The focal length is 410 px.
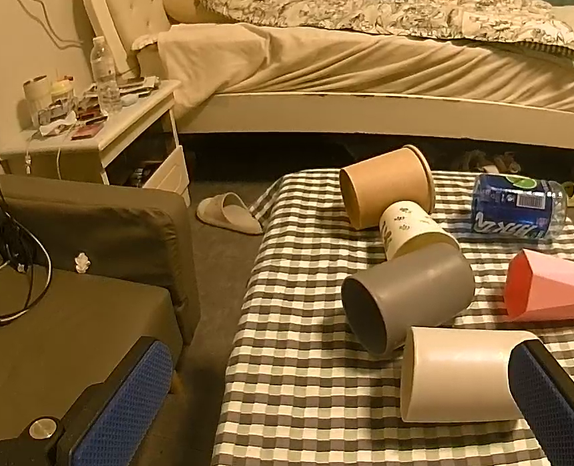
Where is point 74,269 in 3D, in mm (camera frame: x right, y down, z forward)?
(-438, 75, 762)

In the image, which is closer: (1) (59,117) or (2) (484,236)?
(2) (484,236)

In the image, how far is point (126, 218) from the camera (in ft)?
2.28

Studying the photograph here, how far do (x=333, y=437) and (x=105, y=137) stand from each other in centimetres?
86.0

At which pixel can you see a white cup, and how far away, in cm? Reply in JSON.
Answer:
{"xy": [454, 386], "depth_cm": 24.2}

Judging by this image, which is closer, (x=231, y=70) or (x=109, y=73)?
(x=109, y=73)

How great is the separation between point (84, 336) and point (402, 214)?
1.812 ft

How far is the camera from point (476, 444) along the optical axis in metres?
0.26

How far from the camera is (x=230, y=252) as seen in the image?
1.25 meters

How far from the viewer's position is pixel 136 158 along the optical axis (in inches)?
52.63

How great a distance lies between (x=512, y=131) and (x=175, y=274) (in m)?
1.14

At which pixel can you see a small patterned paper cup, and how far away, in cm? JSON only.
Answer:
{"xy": [414, 229], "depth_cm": 36.2}

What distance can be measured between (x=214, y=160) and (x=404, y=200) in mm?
1354

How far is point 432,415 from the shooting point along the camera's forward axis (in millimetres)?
249

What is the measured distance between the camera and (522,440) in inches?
9.76

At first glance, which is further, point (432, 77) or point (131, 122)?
point (432, 77)

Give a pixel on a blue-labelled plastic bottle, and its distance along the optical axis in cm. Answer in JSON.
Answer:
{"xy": [518, 212], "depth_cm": 40.6}

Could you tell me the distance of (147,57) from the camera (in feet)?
4.29

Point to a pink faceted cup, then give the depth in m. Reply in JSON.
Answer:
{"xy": [558, 289], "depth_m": 0.304}

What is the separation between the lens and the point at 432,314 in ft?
1.03

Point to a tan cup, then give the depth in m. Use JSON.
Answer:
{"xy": [388, 185], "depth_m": 0.430}

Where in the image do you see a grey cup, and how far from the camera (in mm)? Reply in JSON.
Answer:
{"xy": [408, 296], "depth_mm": 307}

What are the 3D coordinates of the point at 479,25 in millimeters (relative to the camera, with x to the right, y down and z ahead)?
(593, -665, 1079)
